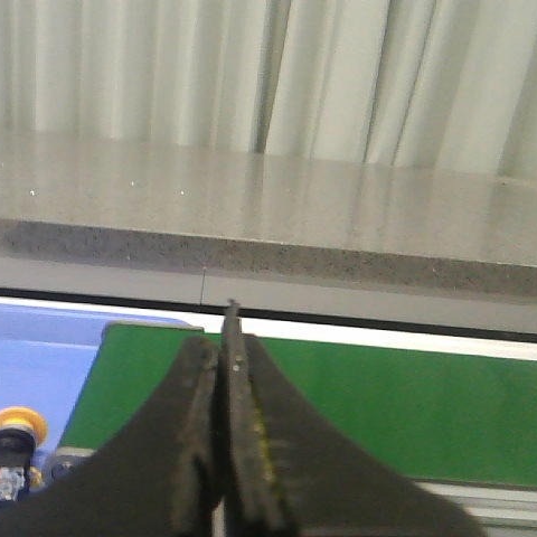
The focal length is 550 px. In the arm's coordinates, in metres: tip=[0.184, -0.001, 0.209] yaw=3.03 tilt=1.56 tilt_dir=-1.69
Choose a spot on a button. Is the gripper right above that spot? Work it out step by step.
Button: at (3, 465)
Spot straight below the gripper: below the picture
Gap right in the picture ≈ -0.104 m
Gap up in the picture ≈ 0.174 m
Picture right, in the arm's axes = (cos(yaw), sin(yaw)) = (cos(3.03), sin(3.03)) = (-0.994, 0.111)
Picture up, in the arm's axes = (-sin(yaw), cos(yaw)) = (-0.111, -0.994)
Move = gap right · picture right + gap up · picture up = -0.104 · (-0.994, 0.111) + 0.174 · (-0.111, -0.994) = (0.084, -0.184) m
Goal = tip + move = (0.184, -0.001) + (0.084, -0.184) = (0.268, -0.185) m
Length of the move = √(0.084² + (-0.184)²) = 0.202 m
Lined up (within 0.02 m)? 0.202 ≥ 0.02, so no
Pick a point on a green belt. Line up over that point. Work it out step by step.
Green belt: at (397, 397)
Spot straight below the gripper: below the picture
Gap right in the picture ≈ 0.148 m
Gap up in the picture ≈ 0.223 m
Picture right, in the arm's axes = (cos(yaw), sin(yaw)) = (cos(3.03), sin(3.03)) = (-0.994, 0.111)
Picture up, in the arm's axes = (-sin(yaw), cos(yaw)) = (-0.111, -0.994)
Move = gap right · picture right + gap up · picture up = 0.148 · (-0.994, 0.111) + 0.223 · (-0.111, -0.994) = (-0.172, -0.205) m
Goal = tip + move = (0.184, -0.001) + (-0.172, -0.205) = (0.012, -0.206) m
Length of the move = √((-0.172)² + (-0.205)²) = 0.268 m
Lined up before the move (within 0.02 m)? 0.268 ≥ 0.02, so no
